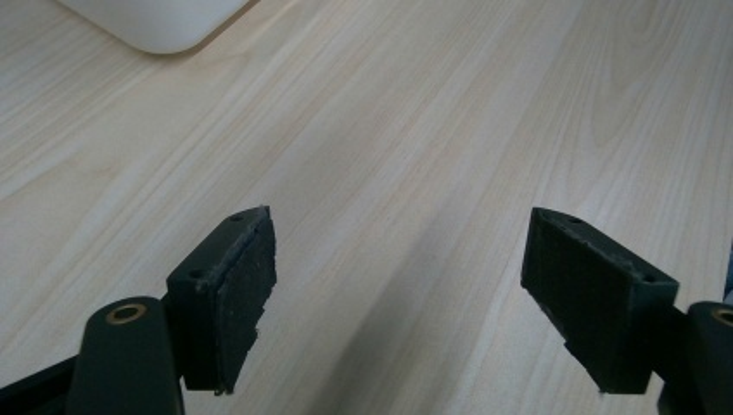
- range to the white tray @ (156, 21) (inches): 6
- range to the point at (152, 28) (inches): 6
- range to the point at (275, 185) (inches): 6
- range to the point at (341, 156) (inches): 7
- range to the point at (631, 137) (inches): 7
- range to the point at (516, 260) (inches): 6
